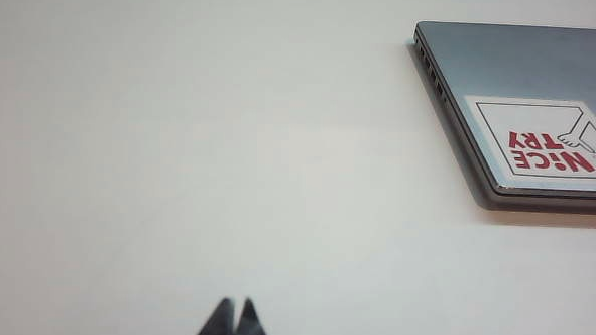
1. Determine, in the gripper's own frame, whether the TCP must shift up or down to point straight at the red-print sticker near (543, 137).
The gripper should go down.
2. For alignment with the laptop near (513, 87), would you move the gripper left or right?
I'm going with right.
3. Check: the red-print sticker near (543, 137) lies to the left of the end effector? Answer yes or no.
no
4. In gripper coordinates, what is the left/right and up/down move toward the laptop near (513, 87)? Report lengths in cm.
You'd move 19.2 cm right and 6.7 cm down.
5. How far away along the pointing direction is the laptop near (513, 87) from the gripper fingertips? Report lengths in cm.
27.8 cm more.
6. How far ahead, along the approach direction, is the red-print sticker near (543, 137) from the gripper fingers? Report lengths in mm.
Around 215 mm forward.
